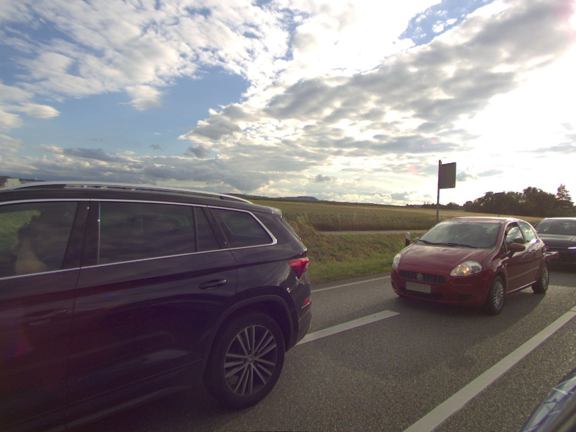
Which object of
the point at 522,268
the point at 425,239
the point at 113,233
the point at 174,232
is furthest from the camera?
the point at 425,239

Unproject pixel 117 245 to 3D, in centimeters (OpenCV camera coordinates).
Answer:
(-107, 18, 220)

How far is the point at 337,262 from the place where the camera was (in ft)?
36.4

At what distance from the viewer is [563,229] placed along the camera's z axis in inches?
481

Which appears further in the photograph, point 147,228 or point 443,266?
point 443,266

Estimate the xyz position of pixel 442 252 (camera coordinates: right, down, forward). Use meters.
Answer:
(2.49, 0.56, 5.84)

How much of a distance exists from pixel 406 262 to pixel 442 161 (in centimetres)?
1071

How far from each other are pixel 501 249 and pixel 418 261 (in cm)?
129

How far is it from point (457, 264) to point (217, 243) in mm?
4158

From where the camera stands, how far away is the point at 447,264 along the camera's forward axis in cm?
549

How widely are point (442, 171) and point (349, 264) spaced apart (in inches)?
291

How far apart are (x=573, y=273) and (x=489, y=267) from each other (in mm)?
6007

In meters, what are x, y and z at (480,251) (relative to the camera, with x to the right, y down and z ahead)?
(2.97, 0.53, 5.62)

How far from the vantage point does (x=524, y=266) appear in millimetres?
6254

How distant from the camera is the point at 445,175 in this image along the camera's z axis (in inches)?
599

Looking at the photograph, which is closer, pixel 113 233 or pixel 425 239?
pixel 113 233

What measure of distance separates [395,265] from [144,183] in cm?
479

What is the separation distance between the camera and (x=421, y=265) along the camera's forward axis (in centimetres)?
569

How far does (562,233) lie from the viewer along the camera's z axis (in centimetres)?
1062

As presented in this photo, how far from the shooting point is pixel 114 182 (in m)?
2.42

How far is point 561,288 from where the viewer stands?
7.53 metres

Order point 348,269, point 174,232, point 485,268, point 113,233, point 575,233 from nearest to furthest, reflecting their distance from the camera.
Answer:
1. point 113,233
2. point 174,232
3. point 485,268
4. point 348,269
5. point 575,233

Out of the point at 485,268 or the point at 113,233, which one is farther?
the point at 485,268
